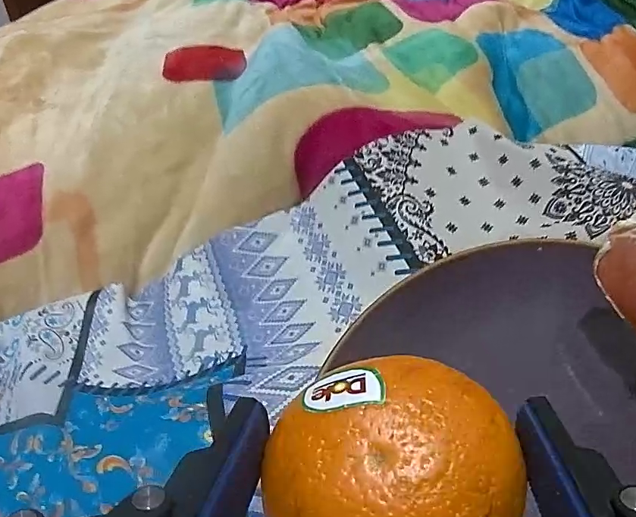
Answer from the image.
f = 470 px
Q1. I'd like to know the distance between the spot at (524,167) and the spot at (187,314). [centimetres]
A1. 23.4 cm

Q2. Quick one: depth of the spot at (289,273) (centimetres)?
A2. 29.3 cm

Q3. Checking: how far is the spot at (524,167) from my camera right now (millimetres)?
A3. 270 mm

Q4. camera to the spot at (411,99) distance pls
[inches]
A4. 14.2 in

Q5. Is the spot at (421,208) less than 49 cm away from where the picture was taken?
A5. yes

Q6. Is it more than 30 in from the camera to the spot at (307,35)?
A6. no

